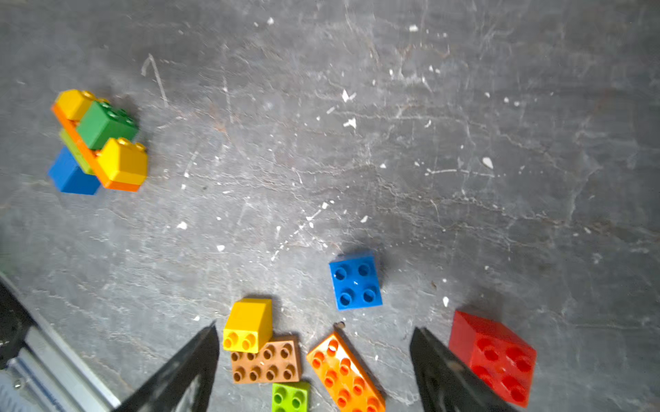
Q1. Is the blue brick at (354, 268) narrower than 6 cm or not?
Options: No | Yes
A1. Yes

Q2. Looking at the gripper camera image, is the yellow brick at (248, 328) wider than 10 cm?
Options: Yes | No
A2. No

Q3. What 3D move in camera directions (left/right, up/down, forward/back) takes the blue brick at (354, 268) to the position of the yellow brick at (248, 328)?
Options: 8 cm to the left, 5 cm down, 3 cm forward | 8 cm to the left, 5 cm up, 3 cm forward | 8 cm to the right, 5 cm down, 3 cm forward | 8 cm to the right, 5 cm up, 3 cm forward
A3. 8 cm to the left, 5 cm down, 3 cm forward

